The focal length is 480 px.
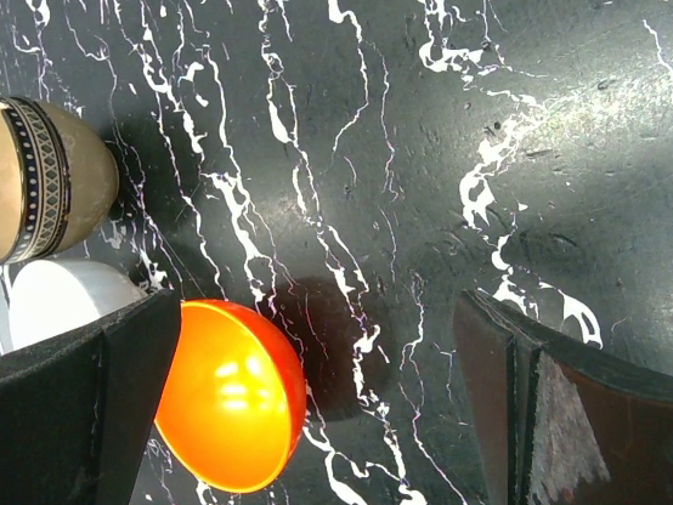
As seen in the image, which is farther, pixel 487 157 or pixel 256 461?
pixel 256 461

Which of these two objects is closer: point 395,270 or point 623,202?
point 623,202

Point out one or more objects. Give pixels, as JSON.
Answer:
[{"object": "brown bowl", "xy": [13, 180]}]

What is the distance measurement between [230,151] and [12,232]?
0.567ft

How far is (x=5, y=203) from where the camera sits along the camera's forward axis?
1.130 feet

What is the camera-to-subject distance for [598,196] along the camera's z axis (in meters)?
0.206

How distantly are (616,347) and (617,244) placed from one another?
47 mm

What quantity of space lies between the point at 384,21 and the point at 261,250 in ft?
0.500

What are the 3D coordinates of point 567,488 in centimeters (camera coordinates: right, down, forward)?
(3.5, 3.5, 7.1)

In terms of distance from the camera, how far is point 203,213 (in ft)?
1.070

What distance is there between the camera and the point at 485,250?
9.25 inches

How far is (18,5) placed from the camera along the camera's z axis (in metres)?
0.394

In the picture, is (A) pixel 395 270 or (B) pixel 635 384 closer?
(B) pixel 635 384

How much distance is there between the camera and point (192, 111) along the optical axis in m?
0.316

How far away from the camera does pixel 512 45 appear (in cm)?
21.3

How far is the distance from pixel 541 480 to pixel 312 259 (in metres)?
0.215

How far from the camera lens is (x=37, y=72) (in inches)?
15.59

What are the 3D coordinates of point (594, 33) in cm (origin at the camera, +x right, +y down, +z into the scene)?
(10.9, -9.2, 19.6)
